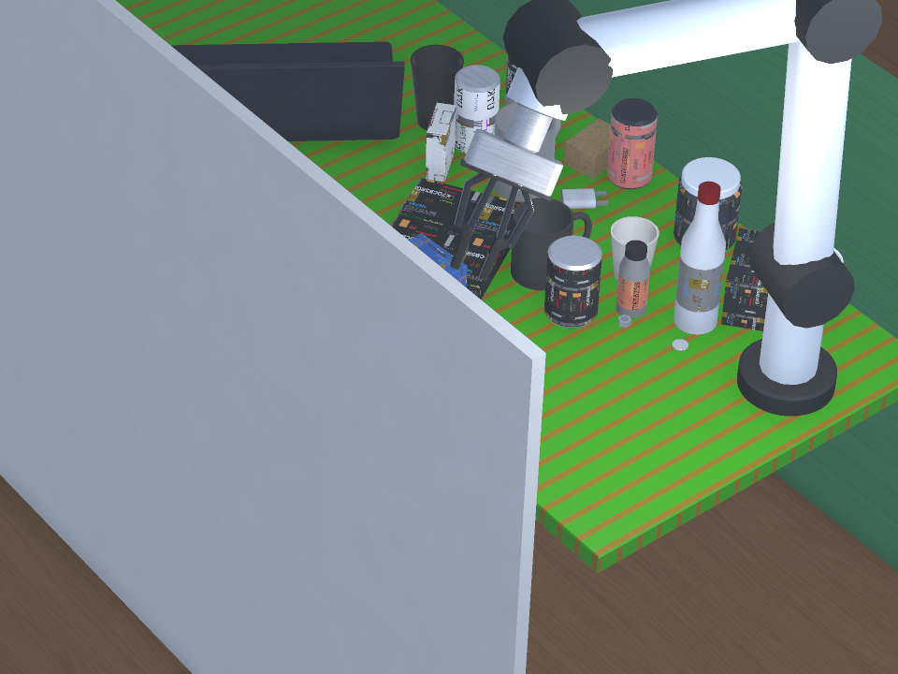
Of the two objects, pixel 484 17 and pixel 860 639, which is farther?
pixel 484 17

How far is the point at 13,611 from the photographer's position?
4539 millimetres

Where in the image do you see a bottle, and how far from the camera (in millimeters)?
(701,266), 3843 millimeters

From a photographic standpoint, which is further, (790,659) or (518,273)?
(790,659)

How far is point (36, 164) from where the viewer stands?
4.137 metres

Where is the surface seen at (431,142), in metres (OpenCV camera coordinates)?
(-0.025, -0.280, 4.123)

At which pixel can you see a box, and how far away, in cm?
[441,141], 411.8 cm

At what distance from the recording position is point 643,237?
13.117 ft

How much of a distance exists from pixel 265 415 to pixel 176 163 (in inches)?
14.37

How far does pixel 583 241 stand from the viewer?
12.779 feet

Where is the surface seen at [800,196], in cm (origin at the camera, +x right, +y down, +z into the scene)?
(44.1, -17.7, 358.8)

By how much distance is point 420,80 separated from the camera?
4.193 metres

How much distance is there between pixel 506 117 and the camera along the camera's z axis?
13.546 ft

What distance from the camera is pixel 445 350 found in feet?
11.149

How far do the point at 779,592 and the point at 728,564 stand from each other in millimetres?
99

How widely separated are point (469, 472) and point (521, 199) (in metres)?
0.757

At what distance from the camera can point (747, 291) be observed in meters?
3.891

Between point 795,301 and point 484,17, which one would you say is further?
point 484,17

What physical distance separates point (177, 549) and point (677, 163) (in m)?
1.064
